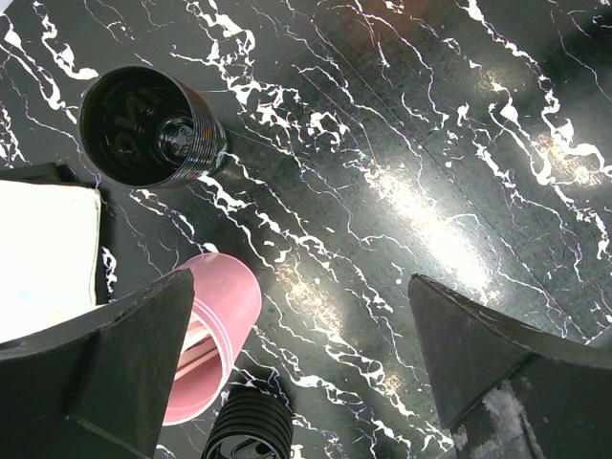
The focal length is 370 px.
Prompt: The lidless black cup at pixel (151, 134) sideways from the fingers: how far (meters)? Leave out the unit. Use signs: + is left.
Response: 0.145

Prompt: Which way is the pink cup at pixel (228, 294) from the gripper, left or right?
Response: left

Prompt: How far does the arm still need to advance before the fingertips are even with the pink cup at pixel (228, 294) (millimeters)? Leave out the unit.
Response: 94

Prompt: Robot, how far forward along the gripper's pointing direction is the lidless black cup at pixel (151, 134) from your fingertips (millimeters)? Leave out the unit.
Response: 212

